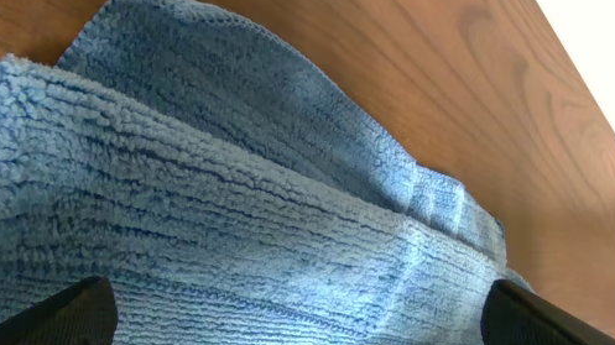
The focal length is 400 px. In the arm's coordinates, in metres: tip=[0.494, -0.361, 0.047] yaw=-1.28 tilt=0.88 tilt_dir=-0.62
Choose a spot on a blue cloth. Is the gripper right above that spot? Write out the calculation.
Blue cloth: pixel (175, 167)
Spot straight below the gripper: (202, 268)
Error right in the picture ≈ -0.013 m
Error up in the picture ≈ 0.031 m
Picture right, in the arm's axes = (cos(yaw), sin(yaw)) = (cos(-1.28), sin(-1.28)) = (0.287, -0.958)
Picture up, in the arm's axes = (-sin(yaw), cos(yaw)) = (0.958, 0.287)
Move = error right · picture right + error up · picture up = -0.013 · (0.287, -0.958) + 0.031 · (0.958, 0.287) = (0.026, 0.021) m
New position = tip + move = (0.494, -0.361) + (0.026, 0.021) = (0.520, -0.340) m
Distance to move = √(0.026² + 0.021²) = 0.033 m
Lined up (within 0.02 m)? 0.033 ≥ 0.02, so no
